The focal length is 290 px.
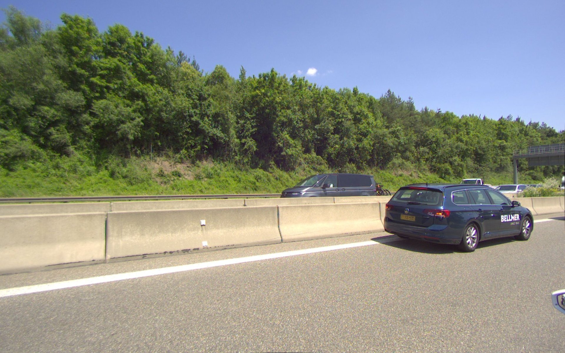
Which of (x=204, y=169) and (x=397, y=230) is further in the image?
(x=204, y=169)

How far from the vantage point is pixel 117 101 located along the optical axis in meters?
29.5

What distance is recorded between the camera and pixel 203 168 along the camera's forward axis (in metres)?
34.2

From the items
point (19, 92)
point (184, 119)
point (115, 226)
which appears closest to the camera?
point (115, 226)

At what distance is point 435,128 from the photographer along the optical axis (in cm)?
6002

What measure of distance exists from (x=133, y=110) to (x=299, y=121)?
2434 centimetres

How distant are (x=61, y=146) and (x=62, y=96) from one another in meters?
4.57

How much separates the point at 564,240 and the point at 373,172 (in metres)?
43.2

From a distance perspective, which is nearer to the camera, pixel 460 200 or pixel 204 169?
pixel 460 200

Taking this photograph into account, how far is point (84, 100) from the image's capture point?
2984 centimetres

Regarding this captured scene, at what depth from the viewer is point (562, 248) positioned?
21.6 feet

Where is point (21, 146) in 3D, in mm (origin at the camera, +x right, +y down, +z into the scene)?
(-23165, -2691, 25476)

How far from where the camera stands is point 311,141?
44.8m

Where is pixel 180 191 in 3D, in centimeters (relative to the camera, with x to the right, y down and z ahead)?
(-977, 121, 2718)

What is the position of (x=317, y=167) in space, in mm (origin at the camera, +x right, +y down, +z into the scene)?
(5075, -1686, 44747)

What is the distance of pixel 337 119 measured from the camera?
155 feet

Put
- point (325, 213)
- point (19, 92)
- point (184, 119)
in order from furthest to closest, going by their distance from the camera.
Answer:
point (184, 119) → point (19, 92) → point (325, 213)

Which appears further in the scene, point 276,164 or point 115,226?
point 276,164

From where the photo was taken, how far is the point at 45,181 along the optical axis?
2503 centimetres

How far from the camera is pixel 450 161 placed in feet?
197

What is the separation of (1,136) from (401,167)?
56.3 meters

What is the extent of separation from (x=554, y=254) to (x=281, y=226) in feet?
18.8

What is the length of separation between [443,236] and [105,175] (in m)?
29.5
